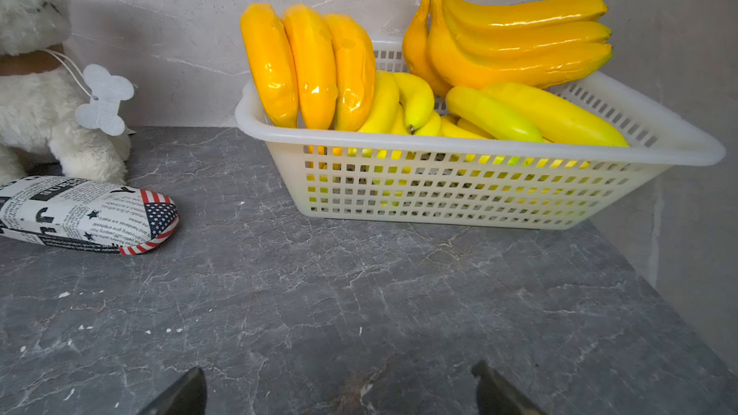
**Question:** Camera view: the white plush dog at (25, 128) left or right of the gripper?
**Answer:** left

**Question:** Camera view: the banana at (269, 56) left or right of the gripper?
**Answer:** left

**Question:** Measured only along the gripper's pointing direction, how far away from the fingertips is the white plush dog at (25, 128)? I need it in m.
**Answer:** ~0.176 meters

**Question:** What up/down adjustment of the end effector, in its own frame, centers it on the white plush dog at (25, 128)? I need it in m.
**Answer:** up 0.052 meters

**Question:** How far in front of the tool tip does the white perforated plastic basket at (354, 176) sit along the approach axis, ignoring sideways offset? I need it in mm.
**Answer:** ~144 millimeters

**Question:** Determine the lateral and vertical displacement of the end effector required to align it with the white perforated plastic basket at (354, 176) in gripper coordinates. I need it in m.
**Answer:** right 0.004 meters; up 0.023 meters

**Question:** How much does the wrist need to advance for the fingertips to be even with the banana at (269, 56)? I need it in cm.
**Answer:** ~16.3 centimeters

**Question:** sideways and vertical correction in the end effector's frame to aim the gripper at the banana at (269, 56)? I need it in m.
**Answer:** left 0.057 meters; up 0.100 meters

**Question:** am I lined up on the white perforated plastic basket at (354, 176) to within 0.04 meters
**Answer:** yes

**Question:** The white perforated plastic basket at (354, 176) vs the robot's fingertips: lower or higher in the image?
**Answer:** higher

